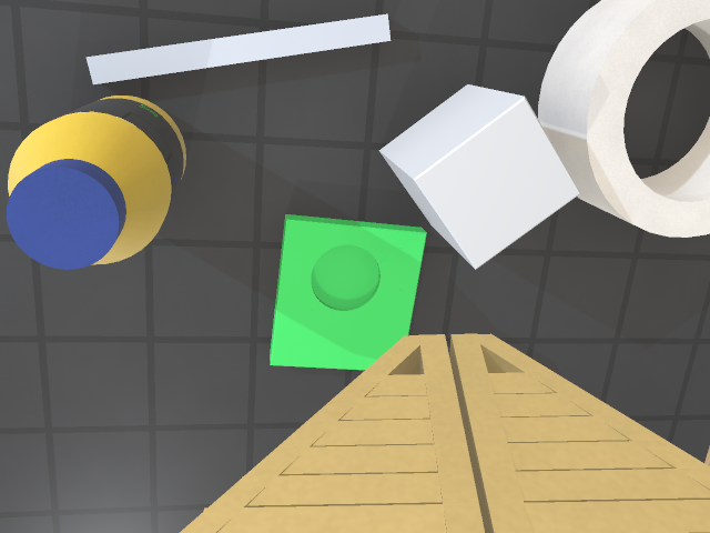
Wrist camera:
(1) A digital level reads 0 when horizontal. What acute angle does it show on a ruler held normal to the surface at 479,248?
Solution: 90 deg.
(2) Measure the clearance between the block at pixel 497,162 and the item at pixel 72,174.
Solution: 9 cm.
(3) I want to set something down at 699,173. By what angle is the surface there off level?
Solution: 90 deg.
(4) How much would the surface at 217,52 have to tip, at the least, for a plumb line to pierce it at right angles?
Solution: 0 deg.
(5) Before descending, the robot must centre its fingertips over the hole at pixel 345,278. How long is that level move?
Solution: 7 cm.
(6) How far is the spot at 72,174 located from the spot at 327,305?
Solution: 16 cm.
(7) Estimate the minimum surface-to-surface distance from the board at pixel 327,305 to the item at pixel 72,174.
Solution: 5 cm.
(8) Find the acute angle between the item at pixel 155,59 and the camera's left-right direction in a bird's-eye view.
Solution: 8 deg.
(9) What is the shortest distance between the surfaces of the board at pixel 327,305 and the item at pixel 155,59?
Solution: 7 cm.
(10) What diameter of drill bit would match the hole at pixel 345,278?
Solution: 3 cm.
